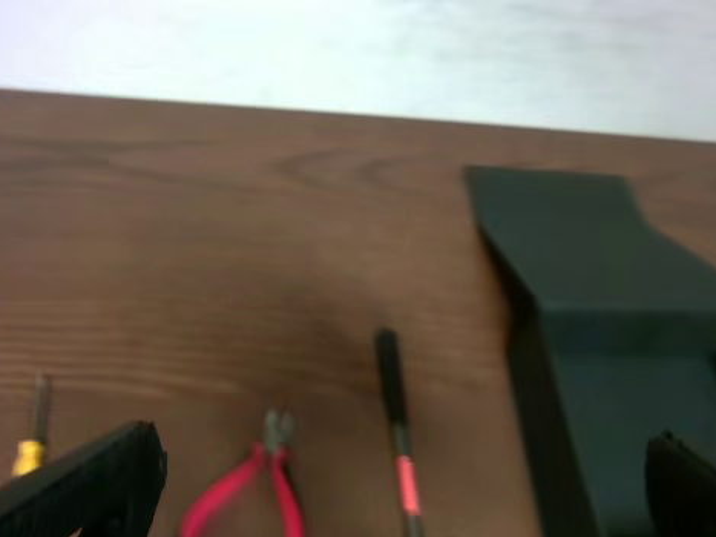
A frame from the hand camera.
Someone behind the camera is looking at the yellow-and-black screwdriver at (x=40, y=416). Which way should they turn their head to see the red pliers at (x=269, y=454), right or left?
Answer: right
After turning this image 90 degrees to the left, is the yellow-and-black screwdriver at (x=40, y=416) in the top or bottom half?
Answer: bottom
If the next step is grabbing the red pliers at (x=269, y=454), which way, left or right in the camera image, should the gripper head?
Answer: left
